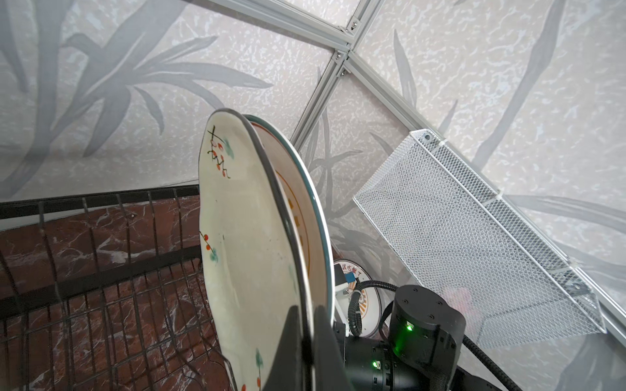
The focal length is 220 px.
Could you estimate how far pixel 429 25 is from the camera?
1.387 feet

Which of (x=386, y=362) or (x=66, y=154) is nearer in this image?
(x=386, y=362)

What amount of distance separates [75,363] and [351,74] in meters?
0.691

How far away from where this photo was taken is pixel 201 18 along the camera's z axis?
1.071ft

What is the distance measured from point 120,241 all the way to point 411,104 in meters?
0.625

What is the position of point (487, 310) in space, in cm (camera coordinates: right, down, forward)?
(35.2, 21.7, 43.6)

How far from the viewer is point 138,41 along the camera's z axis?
0.302 meters

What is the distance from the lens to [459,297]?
417 millimetres

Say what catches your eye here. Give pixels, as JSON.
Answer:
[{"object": "teal-rimmed plate", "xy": [304, 209]}, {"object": "cream plate", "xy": [243, 253]}]

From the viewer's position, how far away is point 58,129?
0.320m

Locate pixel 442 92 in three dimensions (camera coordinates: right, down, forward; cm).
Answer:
(25.9, -18.9, 43.3)

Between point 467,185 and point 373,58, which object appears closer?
point 467,185

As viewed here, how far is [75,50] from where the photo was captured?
0.272 metres

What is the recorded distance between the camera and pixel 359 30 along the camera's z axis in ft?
1.594

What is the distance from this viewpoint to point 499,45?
36.6 cm

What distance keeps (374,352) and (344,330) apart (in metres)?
0.044

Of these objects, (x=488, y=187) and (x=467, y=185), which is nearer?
(x=488, y=187)

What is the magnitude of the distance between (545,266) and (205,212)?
1.715 ft
